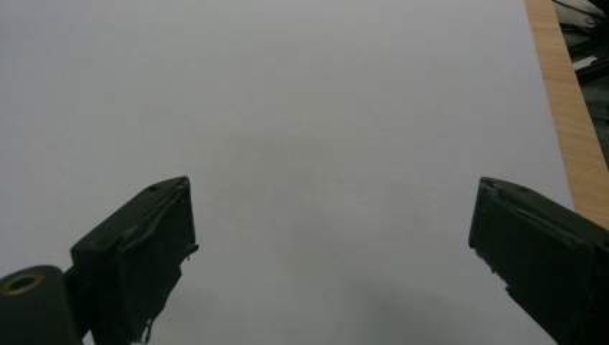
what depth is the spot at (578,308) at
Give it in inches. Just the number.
2.4
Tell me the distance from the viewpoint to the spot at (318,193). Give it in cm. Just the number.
16.0
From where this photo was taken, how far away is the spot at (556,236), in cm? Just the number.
6.5
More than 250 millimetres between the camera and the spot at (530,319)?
No
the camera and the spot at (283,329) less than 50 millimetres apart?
No
